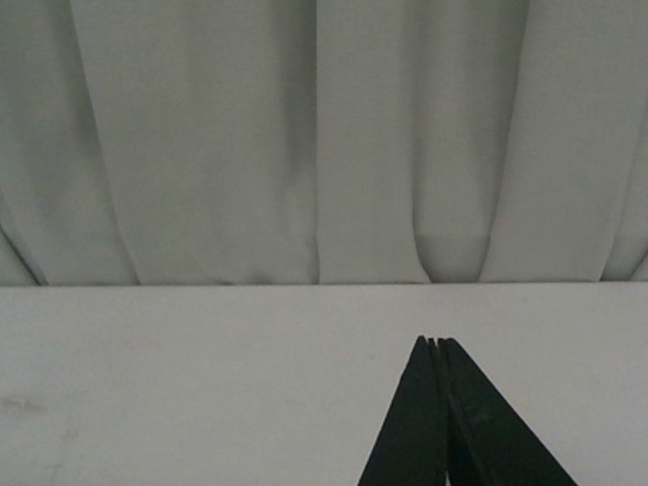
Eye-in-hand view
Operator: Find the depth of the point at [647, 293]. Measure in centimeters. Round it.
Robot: ~49 centimeters
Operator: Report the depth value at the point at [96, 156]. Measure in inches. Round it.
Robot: ~17 inches
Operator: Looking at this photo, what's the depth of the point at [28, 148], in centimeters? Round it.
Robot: ~43 centimeters
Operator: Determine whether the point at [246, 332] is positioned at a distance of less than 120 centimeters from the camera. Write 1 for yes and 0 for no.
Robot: 1
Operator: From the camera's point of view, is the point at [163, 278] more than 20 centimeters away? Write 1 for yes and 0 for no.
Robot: 1
